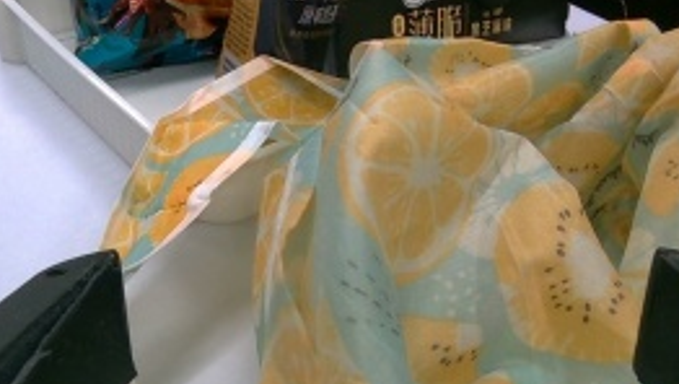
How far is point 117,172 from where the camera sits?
0.255 meters

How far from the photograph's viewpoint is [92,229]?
0.740 ft

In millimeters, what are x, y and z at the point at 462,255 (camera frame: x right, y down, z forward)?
(28, 15, 127)

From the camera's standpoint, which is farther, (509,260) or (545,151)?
(545,151)

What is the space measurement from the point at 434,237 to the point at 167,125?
0.425 feet

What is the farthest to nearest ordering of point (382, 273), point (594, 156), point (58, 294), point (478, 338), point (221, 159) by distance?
point (594, 156)
point (221, 159)
point (478, 338)
point (382, 273)
point (58, 294)

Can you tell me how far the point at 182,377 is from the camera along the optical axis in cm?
17.9

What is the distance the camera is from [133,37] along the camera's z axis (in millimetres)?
296

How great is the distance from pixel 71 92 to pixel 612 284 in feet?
0.816

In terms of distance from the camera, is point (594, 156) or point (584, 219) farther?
point (594, 156)

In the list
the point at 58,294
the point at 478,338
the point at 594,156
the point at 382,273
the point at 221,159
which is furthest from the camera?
the point at 594,156

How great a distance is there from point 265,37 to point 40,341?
20.4cm

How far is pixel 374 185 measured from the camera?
10.7cm

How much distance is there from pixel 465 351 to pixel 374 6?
0.834 feet

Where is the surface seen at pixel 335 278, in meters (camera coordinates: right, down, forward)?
(-0.001, 0.015, 0.096)

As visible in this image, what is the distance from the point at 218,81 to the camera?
0.236 m

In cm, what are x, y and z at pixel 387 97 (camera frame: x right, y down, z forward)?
(1.0, -1.9, 11.7)

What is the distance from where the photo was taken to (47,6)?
328mm

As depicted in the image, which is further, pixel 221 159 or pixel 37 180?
pixel 37 180

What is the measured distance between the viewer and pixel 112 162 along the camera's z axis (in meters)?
0.259

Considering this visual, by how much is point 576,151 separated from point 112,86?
0.237m

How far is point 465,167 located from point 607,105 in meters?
0.134

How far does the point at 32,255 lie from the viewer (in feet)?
0.688
